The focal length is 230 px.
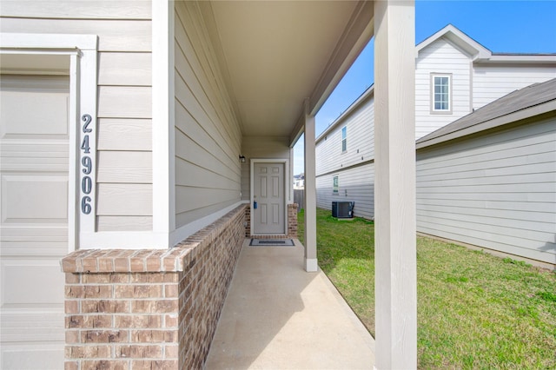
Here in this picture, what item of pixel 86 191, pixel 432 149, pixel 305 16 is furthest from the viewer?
pixel 432 149

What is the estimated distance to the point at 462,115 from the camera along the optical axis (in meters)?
6.97

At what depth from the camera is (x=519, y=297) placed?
2.60 meters

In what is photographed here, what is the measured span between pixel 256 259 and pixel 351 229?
397cm

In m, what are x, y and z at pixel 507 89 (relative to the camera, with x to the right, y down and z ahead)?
(7.24, -3.00, 7.15)

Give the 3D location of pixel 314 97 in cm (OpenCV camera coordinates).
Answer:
(53, -125, 325)

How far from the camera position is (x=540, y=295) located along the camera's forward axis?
8.57 feet

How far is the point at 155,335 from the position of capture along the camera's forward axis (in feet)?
3.68

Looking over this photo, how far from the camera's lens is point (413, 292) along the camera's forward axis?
1315 mm

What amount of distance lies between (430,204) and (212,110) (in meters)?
5.99

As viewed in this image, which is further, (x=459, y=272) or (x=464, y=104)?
(x=464, y=104)

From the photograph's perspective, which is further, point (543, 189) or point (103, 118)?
point (543, 189)

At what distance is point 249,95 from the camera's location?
11.4 feet

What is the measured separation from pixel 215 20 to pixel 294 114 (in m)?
2.53

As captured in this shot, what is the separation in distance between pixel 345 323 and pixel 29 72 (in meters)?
2.96

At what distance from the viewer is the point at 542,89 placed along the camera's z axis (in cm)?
470

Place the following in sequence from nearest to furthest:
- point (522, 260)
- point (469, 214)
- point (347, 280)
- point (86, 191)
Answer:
point (86, 191)
point (347, 280)
point (522, 260)
point (469, 214)

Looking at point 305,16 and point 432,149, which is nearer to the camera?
point 305,16

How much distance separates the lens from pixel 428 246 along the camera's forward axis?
498 cm

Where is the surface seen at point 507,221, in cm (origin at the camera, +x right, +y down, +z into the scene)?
(422, 66, 417)

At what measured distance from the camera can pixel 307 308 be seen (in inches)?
95.0

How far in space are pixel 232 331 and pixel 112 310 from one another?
3.98 ft

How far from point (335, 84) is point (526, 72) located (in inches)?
344
